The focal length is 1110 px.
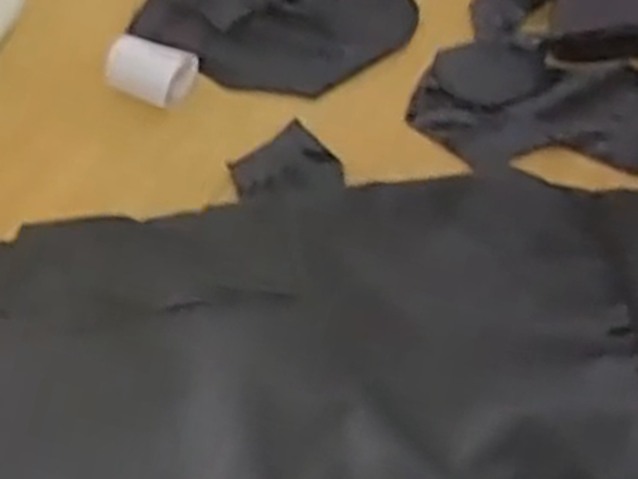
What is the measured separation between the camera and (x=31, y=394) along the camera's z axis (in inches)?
29.24

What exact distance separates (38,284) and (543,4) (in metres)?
0.447

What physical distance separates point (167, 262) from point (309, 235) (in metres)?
0.101

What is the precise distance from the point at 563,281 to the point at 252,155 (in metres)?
0.251

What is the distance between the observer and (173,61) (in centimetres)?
85.0

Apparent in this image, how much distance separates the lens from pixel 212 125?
0.876 metres

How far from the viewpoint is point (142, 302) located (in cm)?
76.5

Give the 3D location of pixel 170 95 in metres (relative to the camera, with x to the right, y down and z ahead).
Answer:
(-0.117, -0.112, 0.862)

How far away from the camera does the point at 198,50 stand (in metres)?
0.886

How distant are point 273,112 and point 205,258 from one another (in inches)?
6.34

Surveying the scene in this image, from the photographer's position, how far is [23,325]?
75.9cm

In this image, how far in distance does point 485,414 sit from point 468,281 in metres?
0.097

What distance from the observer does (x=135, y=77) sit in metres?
0.856

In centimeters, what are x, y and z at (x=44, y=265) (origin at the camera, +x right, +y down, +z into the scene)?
(-19.6, 1.9, 77.8)

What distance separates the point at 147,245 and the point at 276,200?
9.7cm

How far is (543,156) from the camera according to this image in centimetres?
83.7

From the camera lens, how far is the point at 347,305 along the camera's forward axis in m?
0.745

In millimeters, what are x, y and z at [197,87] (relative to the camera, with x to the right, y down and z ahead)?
(-98, -121, 879)
